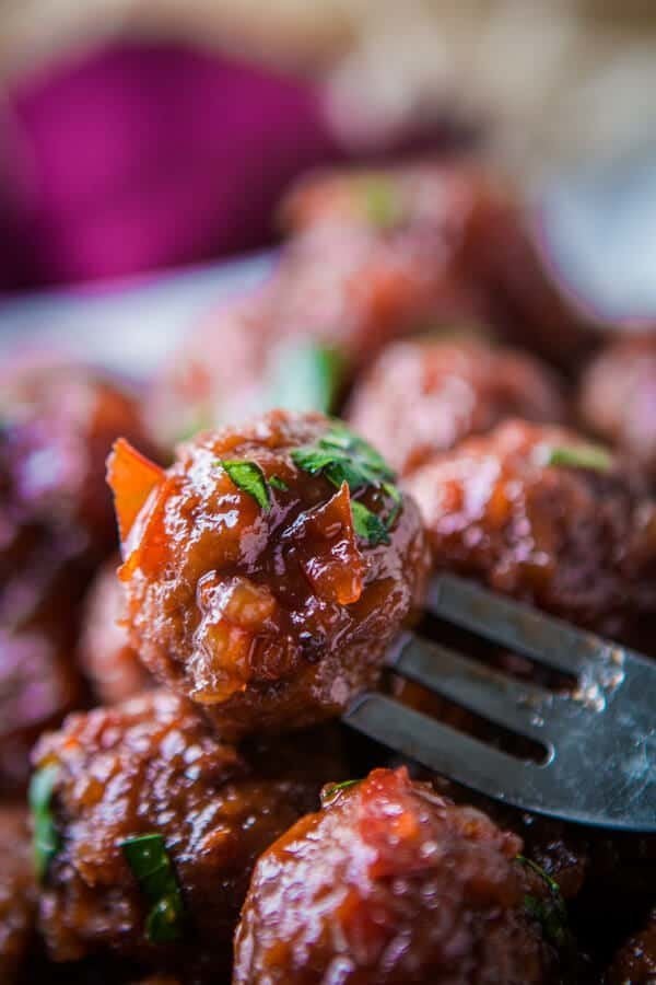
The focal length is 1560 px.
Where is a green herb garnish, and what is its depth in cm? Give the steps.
Pixel: (354, 474)
Endpoints: (323, 435), (388, 543)
Span in the image = √((388 - 323)² + (543 - 435)²) = 126 px
True span ≈ 1.2 cm
Distance = focal length · true span / span in the image = 1560 · 1.2 / 126 = 14.9 cm
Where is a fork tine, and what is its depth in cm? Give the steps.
Pixel: (441, 748)
Endpoints: (351, 706), (530, 787)
Span in the image = √((530 - 351)² + (787 - 706)²) = 196 px
True span ≈ 1.9 cm
Distance = focal length · true span / span in the image = 1560 · 1.9 / 196 = 15.1 cm
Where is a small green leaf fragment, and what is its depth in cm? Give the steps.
Pixel: (44, 819)
Endpoints: (43, 880), (44, 766)
Span in the image = √((44 - 43)² + (880 - 766)²) = 114 px
True span ≈ 1.2 cm
Distance = focal length · true span / span in the image = 1560 · 1.2 / 114 = 16.4 cm
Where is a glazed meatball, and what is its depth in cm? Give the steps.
Pixel: (267, 569)
Endpoints: (265, 416), (271, 729)
Span in the image = √((271 - 265)² + (729 - 416)²) = 313 px
True span ≈ 2.9 cm
Distance = focal length · true span / span in the image = 1560 · 2.9 / 313 = 14.5 cm
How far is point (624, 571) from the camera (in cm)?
16.9
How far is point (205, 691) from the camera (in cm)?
14.2
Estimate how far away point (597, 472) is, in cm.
17.4
